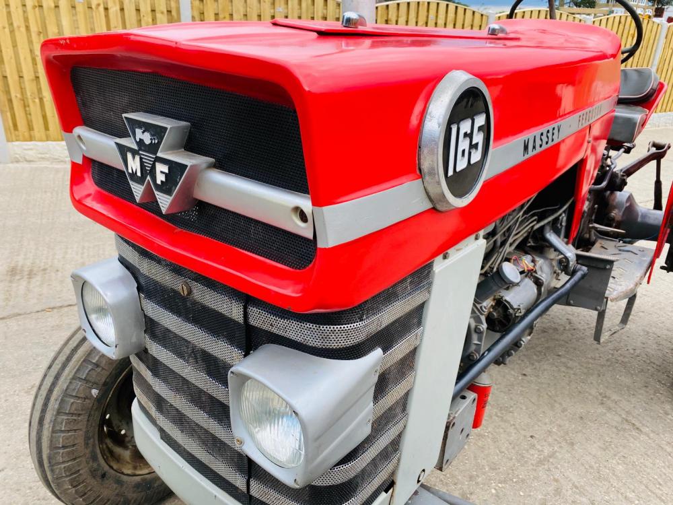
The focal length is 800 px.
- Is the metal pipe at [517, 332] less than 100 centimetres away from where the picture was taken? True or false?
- False.
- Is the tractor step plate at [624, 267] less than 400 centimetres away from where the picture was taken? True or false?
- True.
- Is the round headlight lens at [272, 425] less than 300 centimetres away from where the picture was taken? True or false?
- True.
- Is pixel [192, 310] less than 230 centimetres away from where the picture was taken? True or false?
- True.
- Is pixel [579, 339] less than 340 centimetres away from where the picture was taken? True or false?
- True.
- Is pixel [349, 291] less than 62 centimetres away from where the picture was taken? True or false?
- False.
